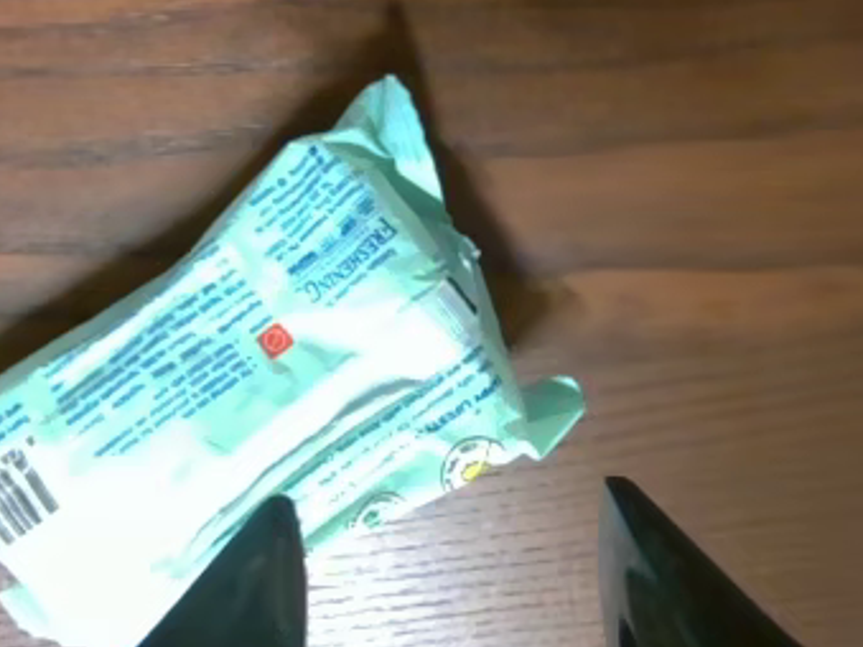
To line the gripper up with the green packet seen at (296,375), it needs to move 2.4 centimetres to the left.
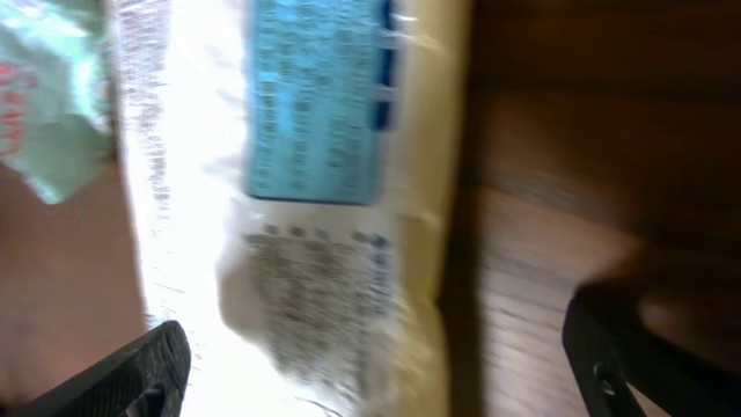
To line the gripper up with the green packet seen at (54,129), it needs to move 14.7 centimetres to the left.
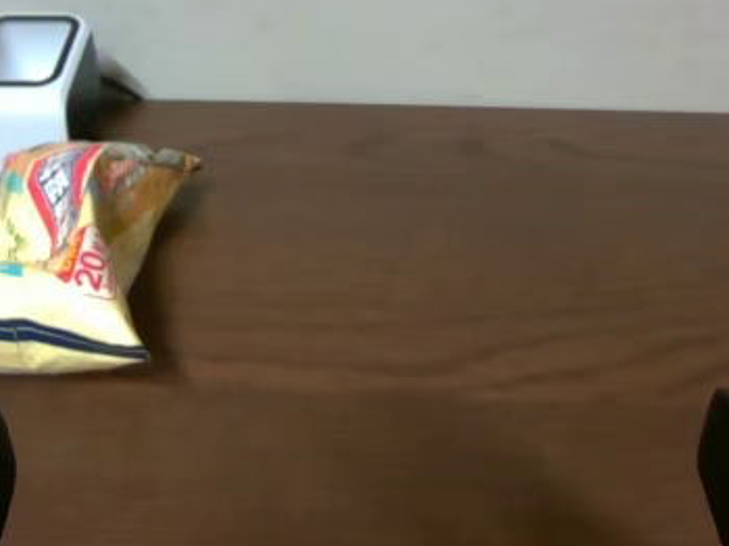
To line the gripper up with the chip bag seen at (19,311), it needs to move 14.0 centimetres to the left.
